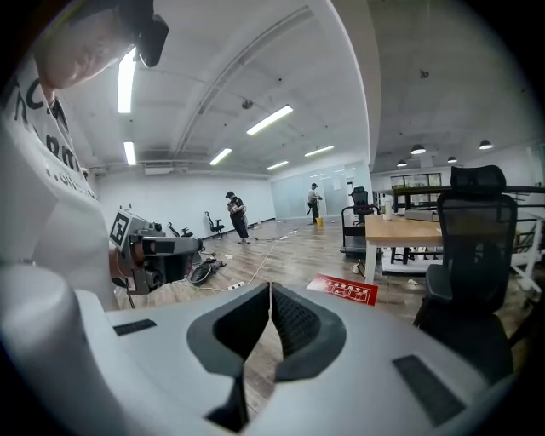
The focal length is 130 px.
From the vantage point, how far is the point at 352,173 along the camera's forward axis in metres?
4.854

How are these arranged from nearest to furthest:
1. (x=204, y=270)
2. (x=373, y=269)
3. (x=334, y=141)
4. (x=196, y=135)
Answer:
1. (x=373, y=269)
2. (x=204, y=270)
3. (x=196, y=135)
4. (x=334, y=141)

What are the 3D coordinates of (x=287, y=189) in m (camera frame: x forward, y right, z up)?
(6.610, 0.848, 1.613)

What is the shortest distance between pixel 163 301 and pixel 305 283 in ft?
6.431

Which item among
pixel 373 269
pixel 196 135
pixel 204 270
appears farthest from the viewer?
pixel 196 135

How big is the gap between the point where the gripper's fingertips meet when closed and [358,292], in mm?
675

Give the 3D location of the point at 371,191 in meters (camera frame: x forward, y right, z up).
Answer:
(4.526, 4.210, 1.217)

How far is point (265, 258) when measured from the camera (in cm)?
245.3

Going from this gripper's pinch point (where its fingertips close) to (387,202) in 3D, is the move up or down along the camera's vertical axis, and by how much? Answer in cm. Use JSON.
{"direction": "up", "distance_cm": 20.1}

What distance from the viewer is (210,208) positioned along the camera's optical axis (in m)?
5.183

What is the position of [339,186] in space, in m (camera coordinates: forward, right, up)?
(5.258, 3.043, 1.526)

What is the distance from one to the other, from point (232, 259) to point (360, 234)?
2.438m

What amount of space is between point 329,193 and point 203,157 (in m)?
5.599

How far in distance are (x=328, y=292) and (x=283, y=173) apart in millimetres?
6637

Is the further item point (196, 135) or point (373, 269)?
point (196, 135)

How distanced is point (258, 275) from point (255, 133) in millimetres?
4508

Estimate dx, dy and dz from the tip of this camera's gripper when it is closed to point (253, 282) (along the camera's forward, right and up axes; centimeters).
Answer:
(158.0, -24.3, -81.6)

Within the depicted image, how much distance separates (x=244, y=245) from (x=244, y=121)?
3687 millimetres

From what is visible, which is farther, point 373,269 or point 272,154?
point 272,154

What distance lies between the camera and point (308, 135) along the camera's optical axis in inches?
185.68

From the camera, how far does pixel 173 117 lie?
6.881 ft

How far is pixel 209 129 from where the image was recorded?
319.7 centimetres

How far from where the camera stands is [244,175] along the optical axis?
6.349m

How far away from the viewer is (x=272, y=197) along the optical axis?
283.40 inches

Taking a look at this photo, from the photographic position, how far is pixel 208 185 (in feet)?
16.779

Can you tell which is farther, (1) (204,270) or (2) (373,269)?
(1) (204,270)

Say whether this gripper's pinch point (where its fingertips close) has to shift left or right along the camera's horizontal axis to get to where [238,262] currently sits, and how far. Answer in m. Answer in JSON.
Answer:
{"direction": "left", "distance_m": 0.625}
